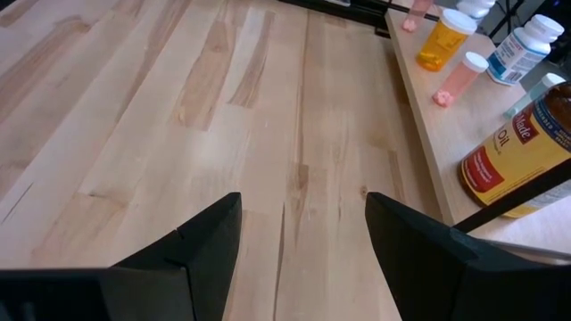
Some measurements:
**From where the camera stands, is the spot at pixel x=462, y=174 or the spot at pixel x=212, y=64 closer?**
The spot at pixel x=462, y=174.

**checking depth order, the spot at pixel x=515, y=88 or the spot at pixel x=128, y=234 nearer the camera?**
The spot at pixel x=128, y=234.

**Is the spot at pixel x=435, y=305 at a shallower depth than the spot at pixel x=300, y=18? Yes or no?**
Yes.

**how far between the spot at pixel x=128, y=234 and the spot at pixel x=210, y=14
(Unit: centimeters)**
35.2 cm.

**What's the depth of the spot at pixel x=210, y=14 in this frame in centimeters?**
44.3 cm.

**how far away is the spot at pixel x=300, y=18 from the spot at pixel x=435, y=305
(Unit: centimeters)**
50.6 cm.

